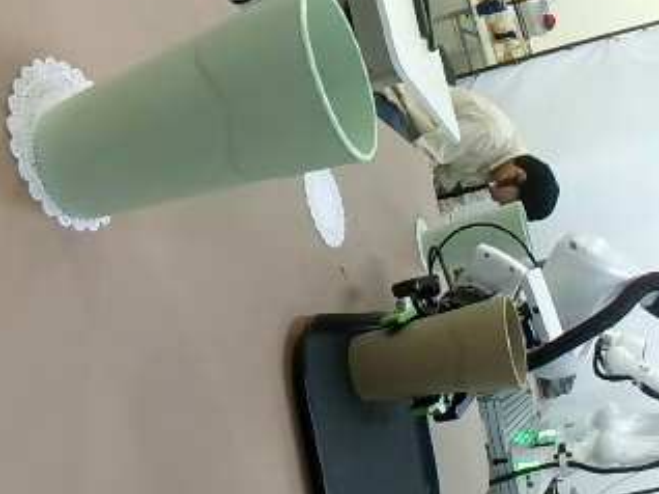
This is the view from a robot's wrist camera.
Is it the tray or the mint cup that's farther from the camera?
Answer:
The tray.
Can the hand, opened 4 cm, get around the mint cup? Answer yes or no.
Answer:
No.
